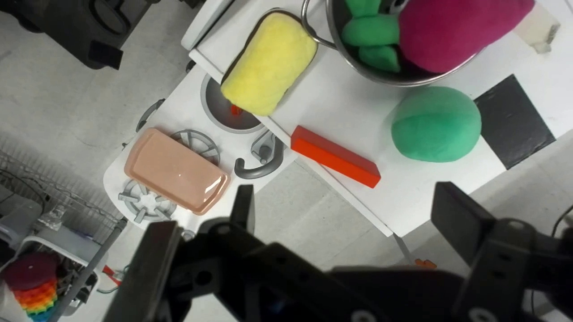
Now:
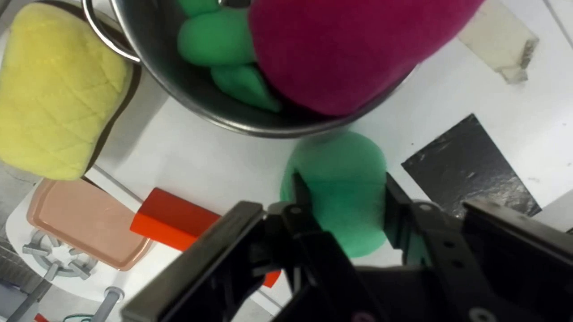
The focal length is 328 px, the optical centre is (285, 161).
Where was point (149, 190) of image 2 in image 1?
[294, 126]
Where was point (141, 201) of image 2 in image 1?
[288, 134]
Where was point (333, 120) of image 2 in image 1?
[435, 76]
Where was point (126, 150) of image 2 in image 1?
[284, 100]
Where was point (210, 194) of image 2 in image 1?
[333, 130]
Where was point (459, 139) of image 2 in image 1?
[503, 91]
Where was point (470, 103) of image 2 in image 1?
[512, 67]
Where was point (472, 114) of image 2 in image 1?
[512, 74]
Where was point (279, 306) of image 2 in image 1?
[369, 208]
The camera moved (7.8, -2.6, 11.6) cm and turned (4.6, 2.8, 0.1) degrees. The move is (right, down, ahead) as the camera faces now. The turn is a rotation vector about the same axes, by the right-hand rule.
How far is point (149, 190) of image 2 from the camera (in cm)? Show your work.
Same point in image 1: (294, 126)
Lens distortion: small
Without the rotation = (294, 126) rotated by (-4.6, -2.8, -0.1) degrees = (278, 152)
Disparity in x = 278 - 149 = 129 px
Pixels from centre = 278 - 285 = -7 px
Depth = (focal length * move right - pixels from centre * move ahead) / disparity = (328 * 7.8 - (-7) * 11.6) / 129 = (2558.4 - (-81.2)) / 129 = 2639.6 / 129 = 20.5 cm
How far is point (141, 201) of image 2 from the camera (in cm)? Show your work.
Same point in image 1: (288, 134)
Lens distortion: small
Without the rotation = (288, 134) rotated by (-4.6, -2.8, -0.1) degrees = (272, 160)
Disparity in x = 272 - 141 = 131 px
Pixels from centre = 272 - 285 = -13 px
Depth = (focal length * move right - pixels from centre * move ahead) / disparity = (328 * 7.8 - (-13) * 11.6) / 131 = (2558.4 - (-150.8)) / 131 = 2709.2 / 131 = 20.7 cm
